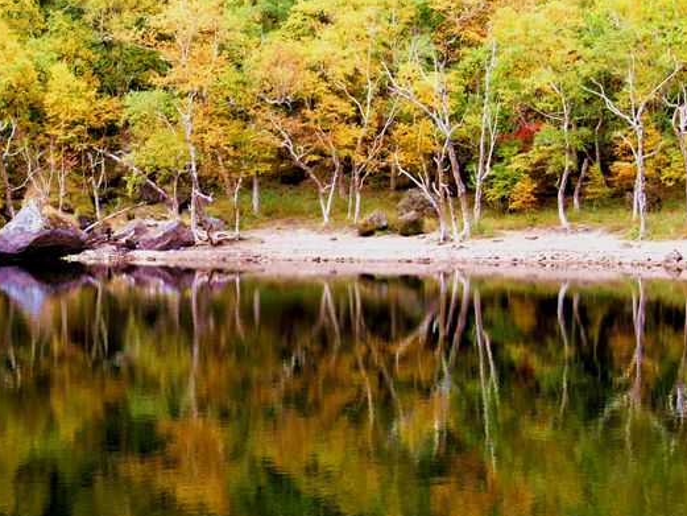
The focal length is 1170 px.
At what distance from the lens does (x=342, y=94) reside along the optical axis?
202 feet

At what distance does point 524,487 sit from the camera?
1647 cm

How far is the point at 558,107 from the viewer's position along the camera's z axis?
57.4 metres

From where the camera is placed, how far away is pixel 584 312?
35.2 meters

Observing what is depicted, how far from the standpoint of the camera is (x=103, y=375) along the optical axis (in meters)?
25.7

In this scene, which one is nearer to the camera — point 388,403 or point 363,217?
point 388,403

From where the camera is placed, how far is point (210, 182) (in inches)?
2626

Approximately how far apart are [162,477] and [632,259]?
117 feet

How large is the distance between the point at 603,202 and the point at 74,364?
37.0 m

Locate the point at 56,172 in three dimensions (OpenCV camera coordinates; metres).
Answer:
(-15.89, -4.75, 64.07)

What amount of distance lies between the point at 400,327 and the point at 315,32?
32961mm

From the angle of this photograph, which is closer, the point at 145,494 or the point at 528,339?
the point at 145,494

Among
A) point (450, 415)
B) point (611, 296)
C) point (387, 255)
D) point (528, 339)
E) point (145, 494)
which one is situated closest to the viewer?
point (145, 494)

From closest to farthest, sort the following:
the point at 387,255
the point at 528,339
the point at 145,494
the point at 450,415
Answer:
the point at 145,494
the point at 450,415
the point at 528,339
the point at 387,255

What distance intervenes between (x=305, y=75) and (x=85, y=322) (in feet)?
85.6

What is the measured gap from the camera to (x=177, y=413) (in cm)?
2156

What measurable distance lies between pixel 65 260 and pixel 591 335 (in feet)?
115

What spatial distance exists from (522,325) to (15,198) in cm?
3983

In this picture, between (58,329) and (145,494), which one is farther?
(58,329)

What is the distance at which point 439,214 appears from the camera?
56.9 m

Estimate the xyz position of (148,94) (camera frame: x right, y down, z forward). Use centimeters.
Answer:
(-975, -817, 5826)

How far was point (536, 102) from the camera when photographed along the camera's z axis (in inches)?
2239

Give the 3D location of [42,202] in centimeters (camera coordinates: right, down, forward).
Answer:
(-1566, -290, 6027)
